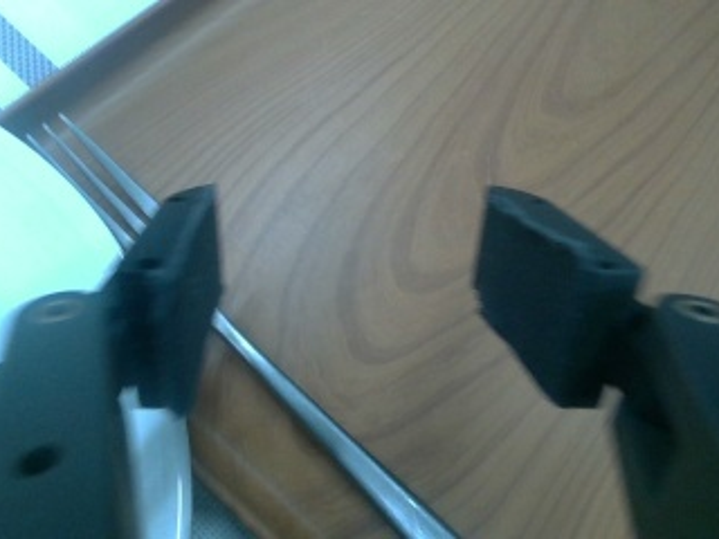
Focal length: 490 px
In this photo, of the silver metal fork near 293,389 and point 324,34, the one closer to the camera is the silver metal fork near 293,389.
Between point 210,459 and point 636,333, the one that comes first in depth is point 636,333.
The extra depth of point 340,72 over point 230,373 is 3.8 cm.
